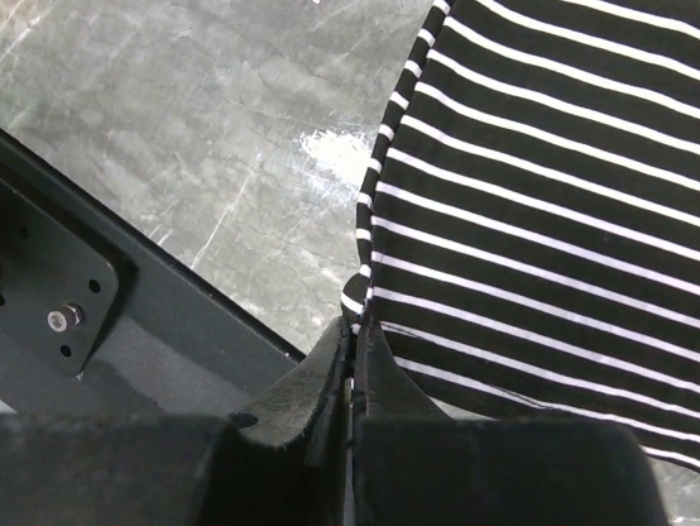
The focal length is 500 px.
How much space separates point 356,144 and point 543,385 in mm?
108

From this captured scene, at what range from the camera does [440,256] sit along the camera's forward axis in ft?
0.559

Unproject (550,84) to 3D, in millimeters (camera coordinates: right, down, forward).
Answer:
(62, -55, 150)

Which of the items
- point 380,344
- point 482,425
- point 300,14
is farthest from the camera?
point 300,14

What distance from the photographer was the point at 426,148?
16.5cm

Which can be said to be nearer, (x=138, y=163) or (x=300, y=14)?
(x=300, y=14)

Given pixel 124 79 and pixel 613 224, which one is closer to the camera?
pixel 613 224

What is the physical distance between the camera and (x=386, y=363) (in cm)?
10.4

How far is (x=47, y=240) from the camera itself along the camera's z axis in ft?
0.724

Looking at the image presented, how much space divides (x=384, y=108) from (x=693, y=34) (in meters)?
0.095

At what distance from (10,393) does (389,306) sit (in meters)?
0.213

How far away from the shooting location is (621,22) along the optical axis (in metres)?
0.142

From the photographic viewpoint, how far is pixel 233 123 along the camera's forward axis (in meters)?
0.192

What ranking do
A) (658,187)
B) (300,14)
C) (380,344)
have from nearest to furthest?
(380,344) → (658,187) → (300,14)

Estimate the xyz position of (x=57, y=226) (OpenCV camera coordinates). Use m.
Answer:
(-0.125, -0.015, 0.217)

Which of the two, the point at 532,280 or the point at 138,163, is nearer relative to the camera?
the point at 532,280

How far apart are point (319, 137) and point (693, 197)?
0.125m

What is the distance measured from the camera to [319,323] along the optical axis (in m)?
0.204

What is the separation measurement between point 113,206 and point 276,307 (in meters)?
0.084

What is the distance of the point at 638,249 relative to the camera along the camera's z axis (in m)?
0.154

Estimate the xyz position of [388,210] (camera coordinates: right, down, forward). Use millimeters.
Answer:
(13, -18, 171)

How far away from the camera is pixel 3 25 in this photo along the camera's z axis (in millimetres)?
211
